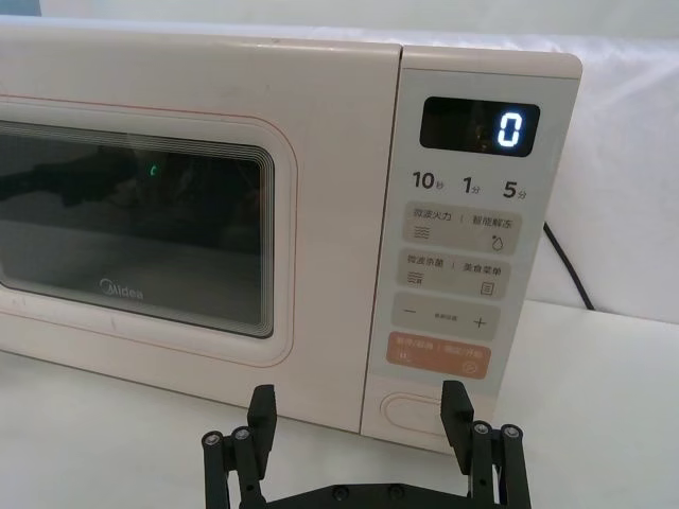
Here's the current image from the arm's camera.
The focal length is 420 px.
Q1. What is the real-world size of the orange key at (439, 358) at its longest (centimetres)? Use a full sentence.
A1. The object referred to as the orange key at (439, 358) is roughly 5.9 cm long.

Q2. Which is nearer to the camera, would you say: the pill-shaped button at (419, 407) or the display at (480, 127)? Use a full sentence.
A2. Between the pill-shaped button at (419, 407) and the display at (480, 127), the one more in the foreground is the display.

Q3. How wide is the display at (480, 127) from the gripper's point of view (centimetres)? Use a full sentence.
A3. A gripper closing on the display at (480, 127) needs an opening of about 2.4 cm.

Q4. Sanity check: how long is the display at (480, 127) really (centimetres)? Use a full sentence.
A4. The true length of the display at (480, 127), not its pixel size, is 5.3 cm.

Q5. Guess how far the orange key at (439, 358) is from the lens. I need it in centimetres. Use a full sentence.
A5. The distance from the camera to the orange key at (439, 358) comes out to 24.7 cm.

